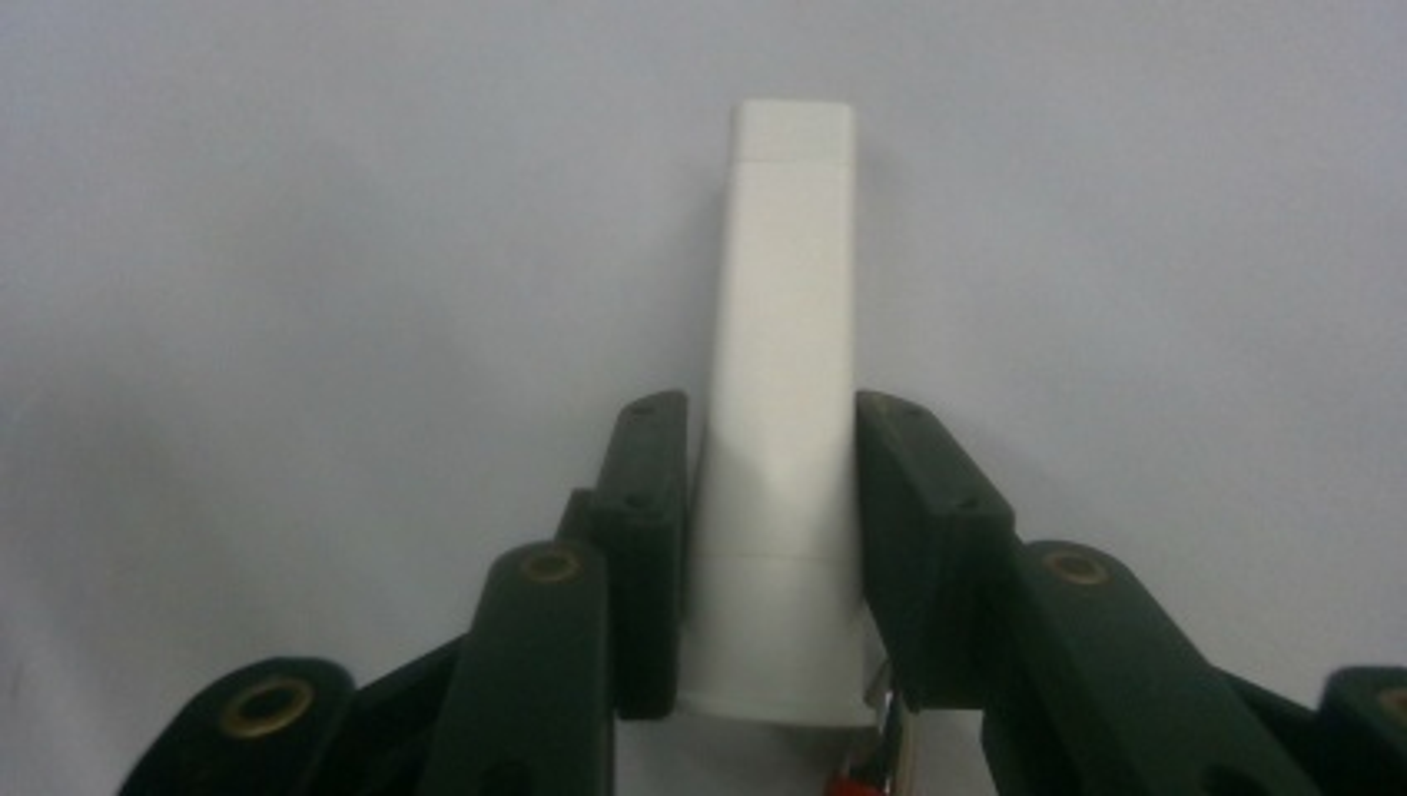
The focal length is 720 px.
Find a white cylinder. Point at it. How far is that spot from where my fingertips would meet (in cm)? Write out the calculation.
Where the fingertips would meet: pixel (759, 440), depth ~ 11.2 cm
White cylinder: pixel (774, 608), depth ~ 7.7 cm
Ahead = object depth - fingertip depth = 7.7 - 11.2 = -3.5 cm
Right of the fingertips ~ -0.1 cm
Down from the fingertips ~ 1.6 cm
Straight-line distance = sqrt(ahead**2 + right**2 + down**2) = sqrt((-3.5)**2 + (-0.1)**2 + 1.6**2) = 3.8 cm
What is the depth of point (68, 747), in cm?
11.2
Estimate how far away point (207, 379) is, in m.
0.129
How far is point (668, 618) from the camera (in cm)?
6.8
